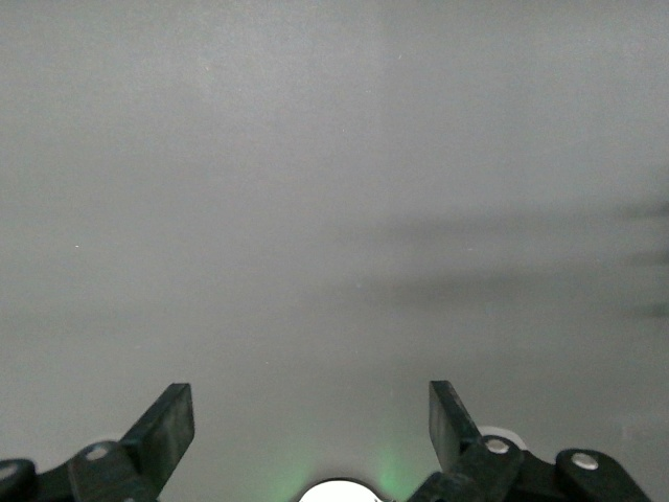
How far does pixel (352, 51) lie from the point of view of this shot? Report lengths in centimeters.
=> ~47.1 centimeters
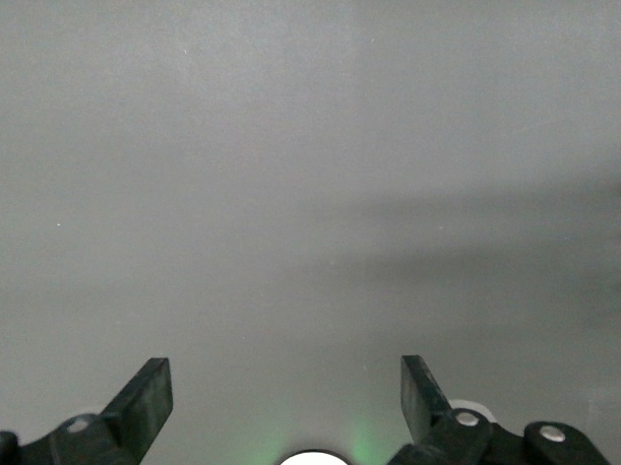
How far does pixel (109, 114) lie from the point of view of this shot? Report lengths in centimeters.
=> ~50.6 centimeters
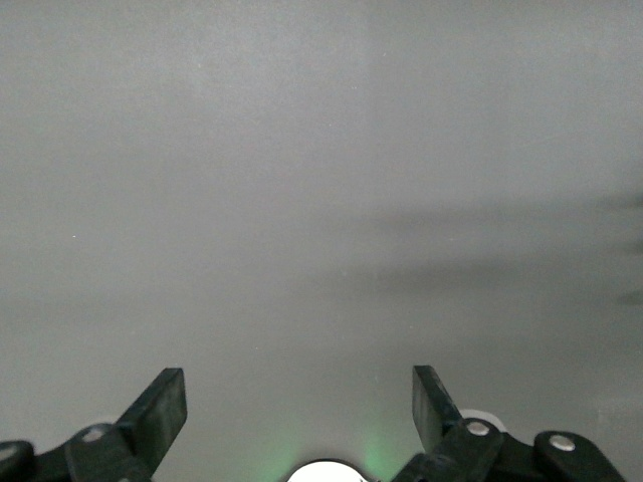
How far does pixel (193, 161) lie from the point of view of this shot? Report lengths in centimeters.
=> ~51.7 centimeters
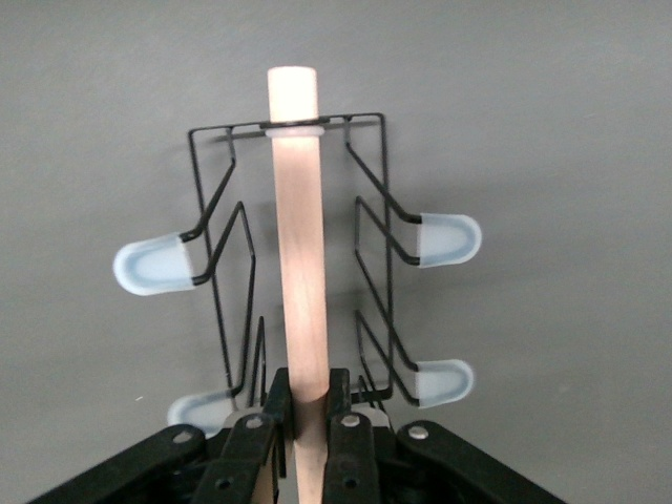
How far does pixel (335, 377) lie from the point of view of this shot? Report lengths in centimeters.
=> ~15.2 centimeters
